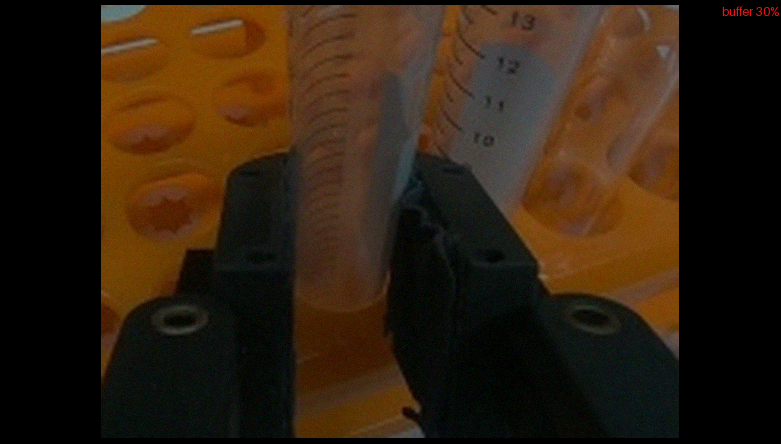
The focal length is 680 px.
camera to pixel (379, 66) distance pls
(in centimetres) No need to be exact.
6 centimetres
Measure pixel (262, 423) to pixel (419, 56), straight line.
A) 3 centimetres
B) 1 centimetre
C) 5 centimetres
C)
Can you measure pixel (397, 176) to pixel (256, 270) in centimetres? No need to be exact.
2 centimetres
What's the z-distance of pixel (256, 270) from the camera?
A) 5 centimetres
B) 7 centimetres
B)
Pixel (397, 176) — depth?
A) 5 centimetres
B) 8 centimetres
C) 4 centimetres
B)
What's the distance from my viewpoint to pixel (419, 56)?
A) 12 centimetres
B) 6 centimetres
B)
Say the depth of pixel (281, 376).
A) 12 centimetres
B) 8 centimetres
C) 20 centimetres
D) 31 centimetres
B)
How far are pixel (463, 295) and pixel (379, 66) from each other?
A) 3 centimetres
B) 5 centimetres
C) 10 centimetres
A)
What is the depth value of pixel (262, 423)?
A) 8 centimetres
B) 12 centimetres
A)
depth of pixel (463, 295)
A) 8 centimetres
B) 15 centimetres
A)
